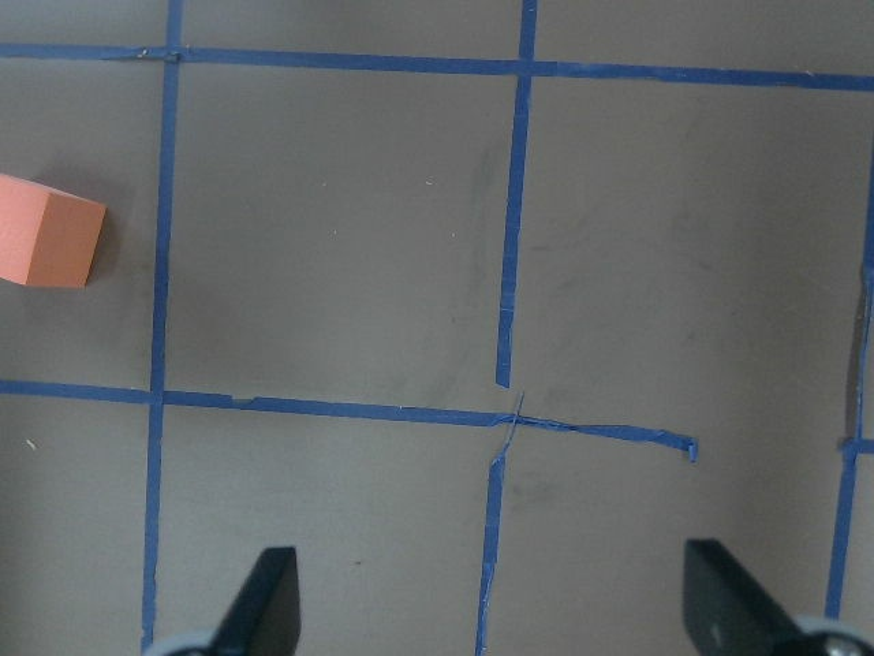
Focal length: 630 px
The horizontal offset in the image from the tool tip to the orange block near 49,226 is 0.26 m to the left.
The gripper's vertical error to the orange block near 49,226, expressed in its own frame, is 0.10 m up.
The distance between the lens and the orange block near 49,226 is 0.40 m.
